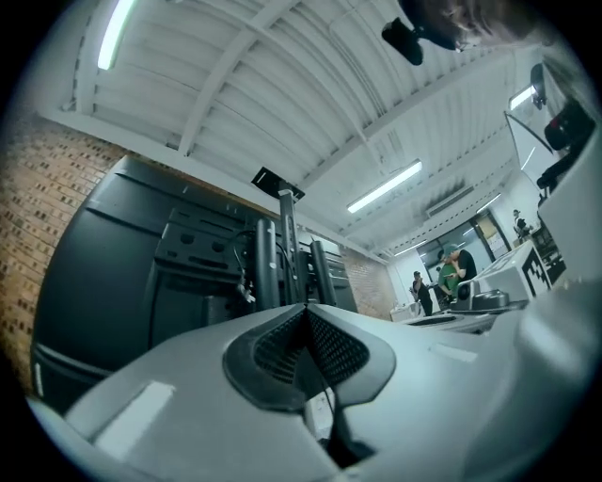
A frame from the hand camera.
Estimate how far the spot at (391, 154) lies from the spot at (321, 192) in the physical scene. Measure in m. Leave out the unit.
1.102
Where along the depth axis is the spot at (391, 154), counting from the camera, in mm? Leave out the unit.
1509
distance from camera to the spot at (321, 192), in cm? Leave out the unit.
202.3
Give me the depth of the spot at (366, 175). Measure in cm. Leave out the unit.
180.1
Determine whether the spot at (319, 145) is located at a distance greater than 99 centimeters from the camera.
Yes.
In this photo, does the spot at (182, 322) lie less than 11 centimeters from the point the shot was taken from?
No.
